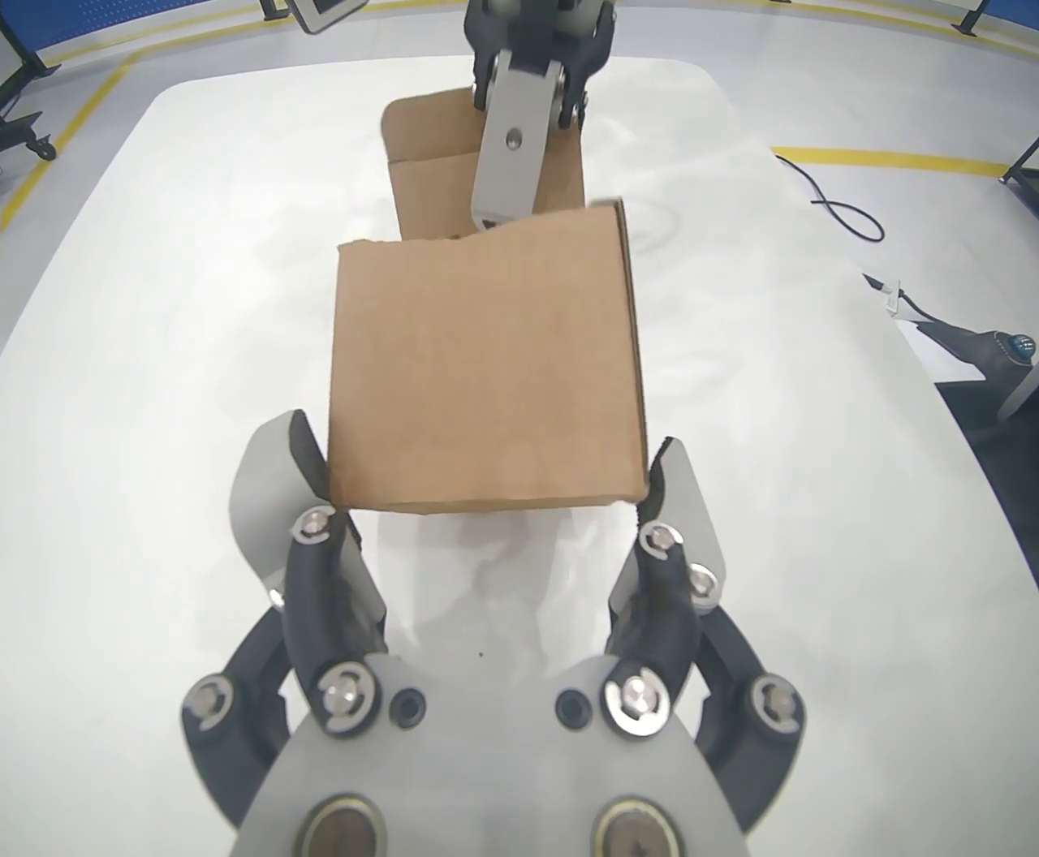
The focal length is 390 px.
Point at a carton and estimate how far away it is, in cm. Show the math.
Pixel: (489, 365)
Edges: (336, 304), (632, 296)
Size in the image = sqrt((632 - 336)^2 + (304 - 296)^2) = 296 px
Actual size ≈ 8.3 cm
Distance from the camera = focal length * actual size / size in the image = 390 * 8.3 / 296 = 10.9 cm
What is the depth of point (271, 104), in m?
0.35
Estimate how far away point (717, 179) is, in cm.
30.8
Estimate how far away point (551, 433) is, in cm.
10.0
